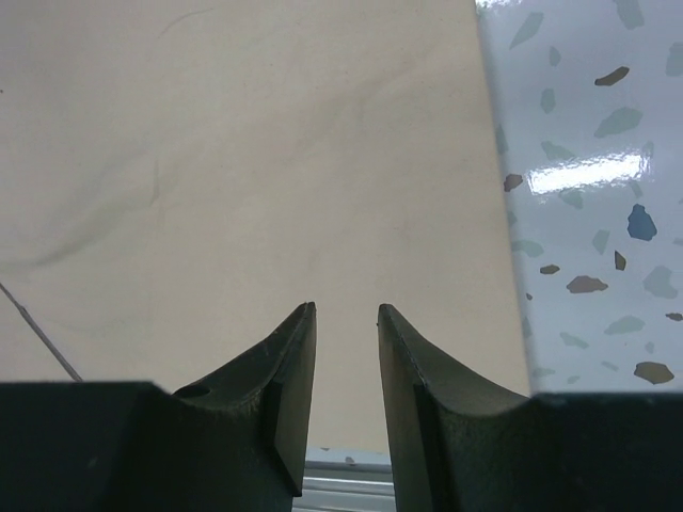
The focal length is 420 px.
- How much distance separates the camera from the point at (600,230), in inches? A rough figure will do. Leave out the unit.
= 9
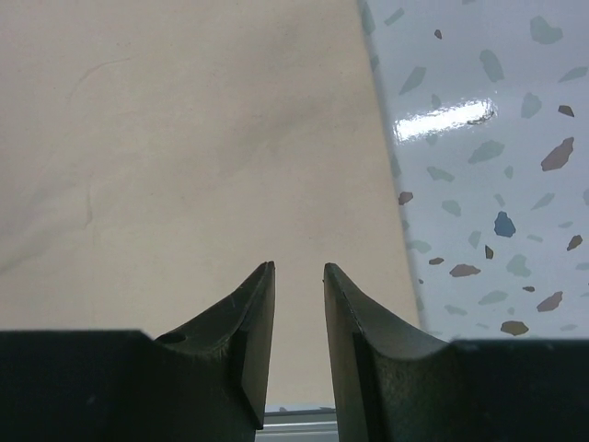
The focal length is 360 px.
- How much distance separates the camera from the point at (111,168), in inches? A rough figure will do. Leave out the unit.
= 10
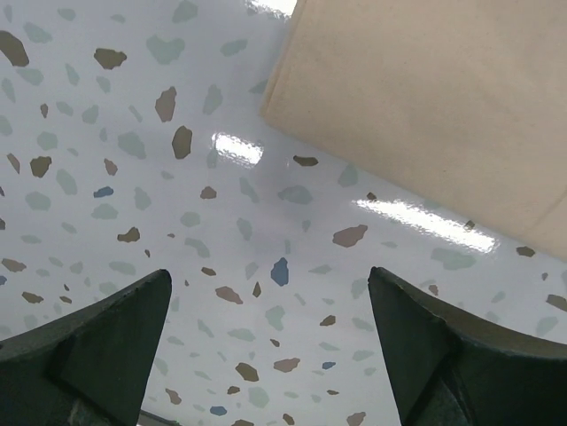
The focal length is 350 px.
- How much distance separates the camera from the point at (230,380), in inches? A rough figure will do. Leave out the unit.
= 11
